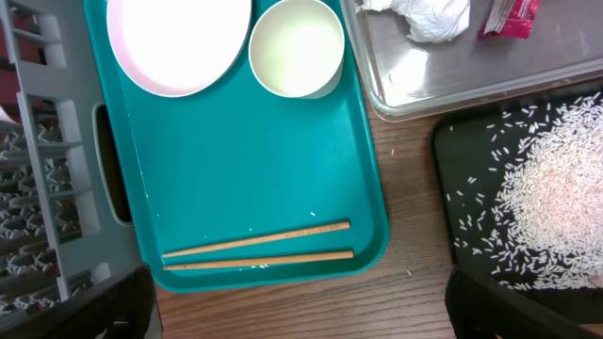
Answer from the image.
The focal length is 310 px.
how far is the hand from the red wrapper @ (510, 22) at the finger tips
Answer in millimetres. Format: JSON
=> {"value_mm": 254}
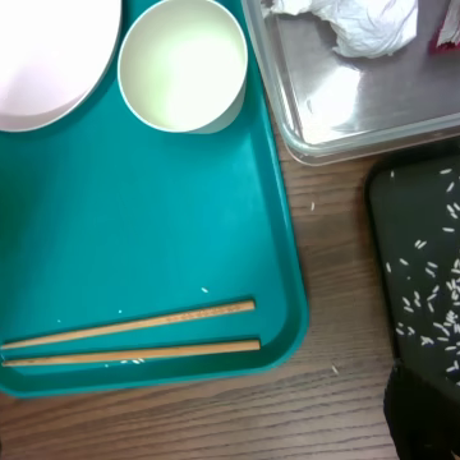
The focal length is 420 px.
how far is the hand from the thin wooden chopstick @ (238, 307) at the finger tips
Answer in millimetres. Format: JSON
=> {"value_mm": 233}
